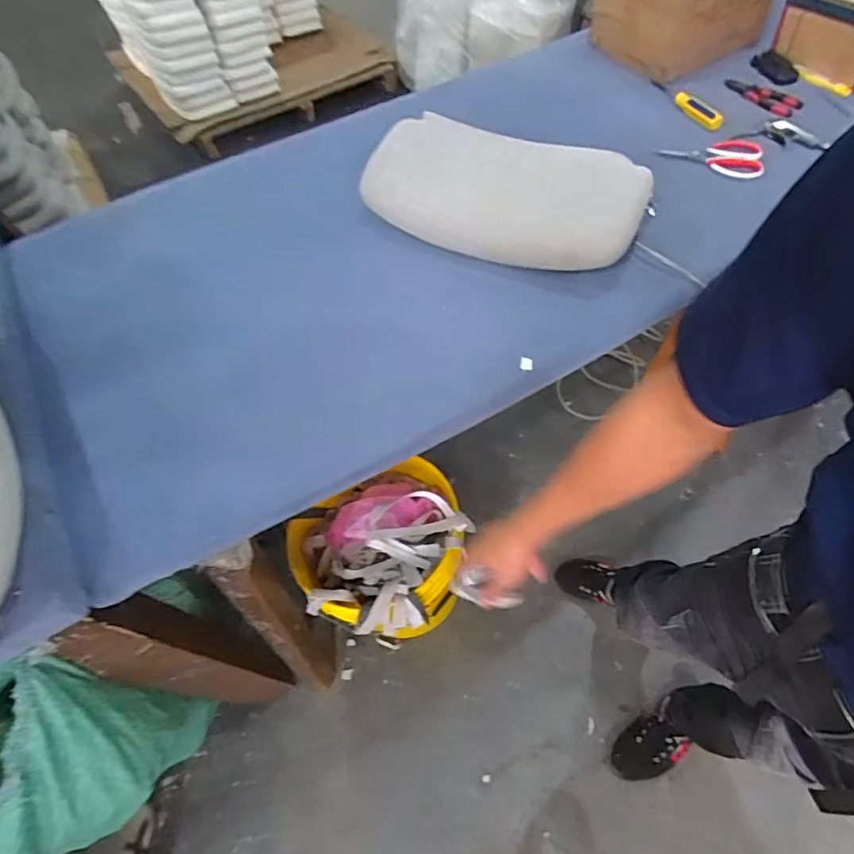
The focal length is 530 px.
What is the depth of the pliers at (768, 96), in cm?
101.9
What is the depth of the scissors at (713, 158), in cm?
92.6
